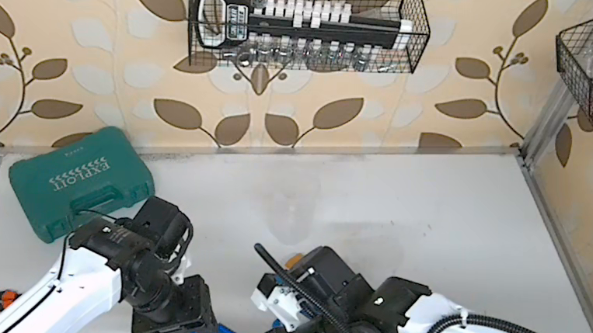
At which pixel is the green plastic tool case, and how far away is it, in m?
(61, 189), 1.117 m
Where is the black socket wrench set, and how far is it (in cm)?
(228, 13), 85.1 cm
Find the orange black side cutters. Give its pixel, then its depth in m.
(5, 297), 0.997 m
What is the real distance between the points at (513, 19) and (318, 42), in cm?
41.6
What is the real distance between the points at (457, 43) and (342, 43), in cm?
31.2
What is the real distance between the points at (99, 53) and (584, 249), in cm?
100.9
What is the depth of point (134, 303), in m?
0.684
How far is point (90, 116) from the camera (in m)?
1.210
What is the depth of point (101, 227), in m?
0.611
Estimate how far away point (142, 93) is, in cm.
117.2
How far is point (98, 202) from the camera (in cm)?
112.4
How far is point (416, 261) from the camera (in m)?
1.065
